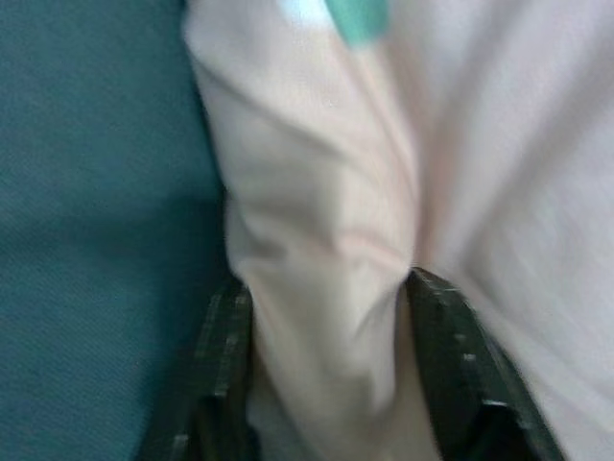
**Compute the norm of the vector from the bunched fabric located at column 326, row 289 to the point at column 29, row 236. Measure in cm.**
7.5 centimetres

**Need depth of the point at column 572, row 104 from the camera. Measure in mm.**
88 millimetres

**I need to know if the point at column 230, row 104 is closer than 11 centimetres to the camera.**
yep

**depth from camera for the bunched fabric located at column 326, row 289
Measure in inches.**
3.3 inches

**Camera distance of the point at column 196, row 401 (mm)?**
65 millimetres

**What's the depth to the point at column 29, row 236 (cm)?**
9.5 centimetres

